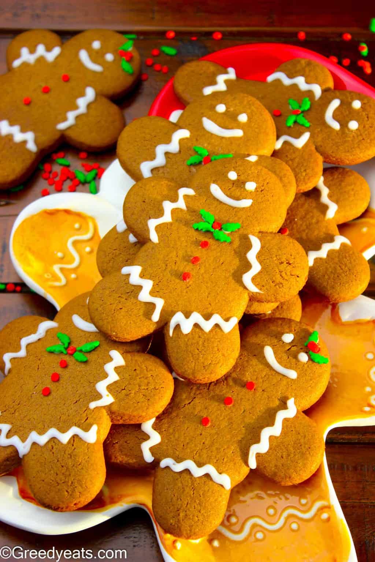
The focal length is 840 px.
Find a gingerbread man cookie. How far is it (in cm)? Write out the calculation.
Location: (200, 265)
Endpoints: (131, 340), (267, 170)
Size in the image = sqrt((267 - 131)^2 + (340 - 170)^2) = 218 px
Physical size ≈ 9.2 cm
Depth = focal length * physical size / size in the image = 840 * 9.2 / 218 = 35.4 cm
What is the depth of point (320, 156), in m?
0.39
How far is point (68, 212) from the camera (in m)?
0.42
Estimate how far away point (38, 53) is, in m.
0.46
